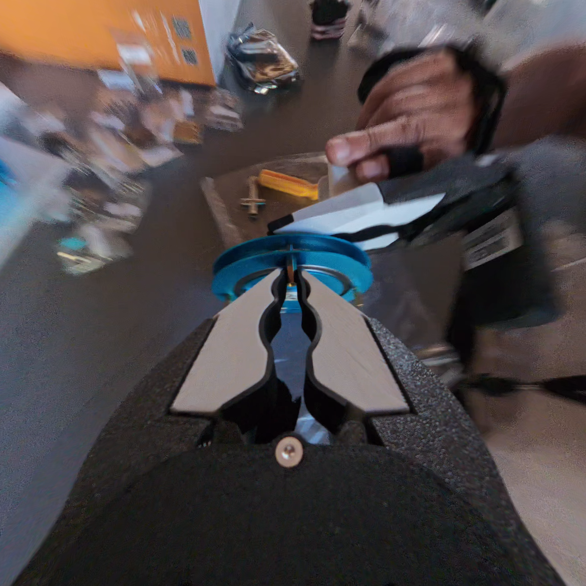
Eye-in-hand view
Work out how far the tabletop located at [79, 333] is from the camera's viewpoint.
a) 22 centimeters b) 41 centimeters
a)

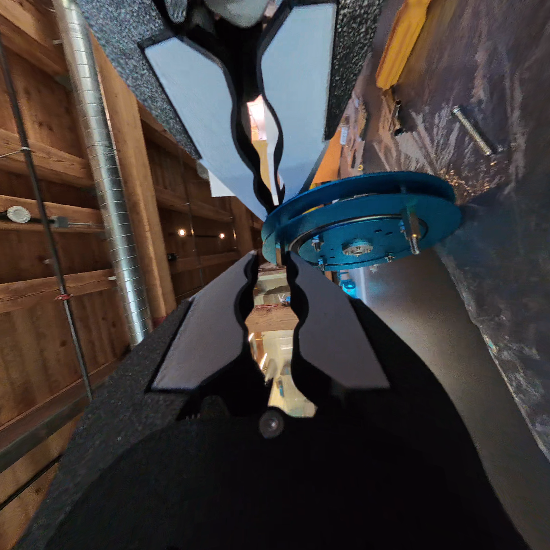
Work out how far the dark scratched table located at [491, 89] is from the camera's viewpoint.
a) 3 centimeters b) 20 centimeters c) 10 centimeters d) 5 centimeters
c)

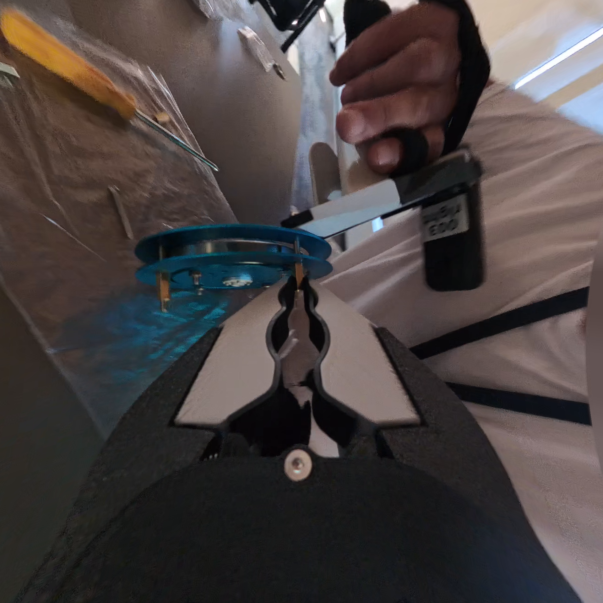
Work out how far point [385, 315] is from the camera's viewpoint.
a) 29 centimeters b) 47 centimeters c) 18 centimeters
a)

